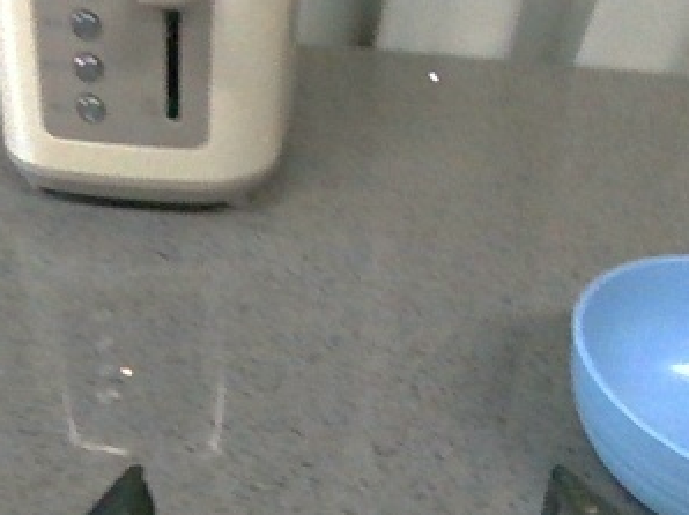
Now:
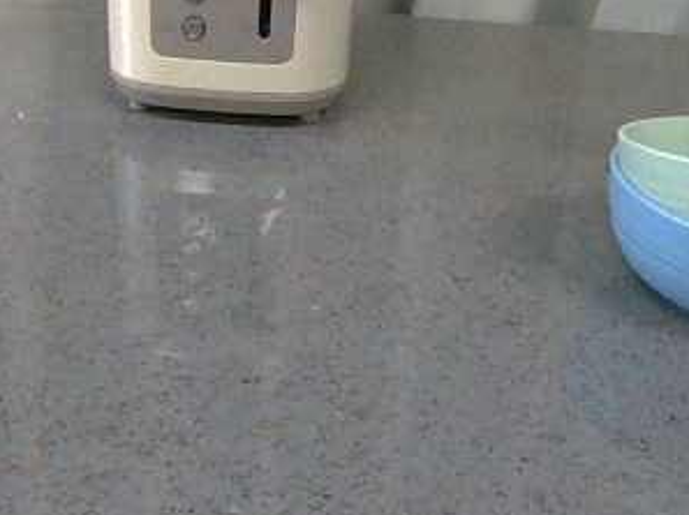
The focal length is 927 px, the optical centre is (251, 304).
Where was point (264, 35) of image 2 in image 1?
[173, 117]
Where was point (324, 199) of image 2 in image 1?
[237, 326]
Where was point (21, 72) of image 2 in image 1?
out of view
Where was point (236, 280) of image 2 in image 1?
[111, 460]
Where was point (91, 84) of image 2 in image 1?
out of view
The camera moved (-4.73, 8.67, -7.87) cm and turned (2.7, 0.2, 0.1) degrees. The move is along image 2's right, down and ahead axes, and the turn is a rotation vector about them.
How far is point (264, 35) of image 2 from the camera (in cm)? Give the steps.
Match in image 1: (173, 117)
Lens distortion: small
Corrected for the turn = (173, 117) rotated by (-2.7, -0.2, -0.1) degrees = (170, 162)
Disparity in y = 162 − 35 = 127 px
Pixels from centre = 162 − 304 = -142 px
Depth = (focal length × move down − pixels from centre × move ahead) / disparity = (927 × 8.67 − (-142) × (-7.87)) / 127 = (8037.09 − 1117.54) / 127 = 6919.55 / 127 = 54.5 cm
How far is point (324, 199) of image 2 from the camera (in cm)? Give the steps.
Match in image 1: (237, 326)
Lens distortion: small
Corrected for the turn = (237, 326) rotated by (-2.7, -0.2, -0.1) degrees = (234, 370)
Disparity in y = 370 − 199 = 171 px
Pixels from centre = 370 − 304 = 66 px
Depth = (focal length × move down − pixels from centre × move ahead) / disparity = (927 × 8.67 − 66 × (-7.87)) / 171 = (8037.09 − (-519.42)) / 171 = 8556.51 / 171 = 50.0 cm
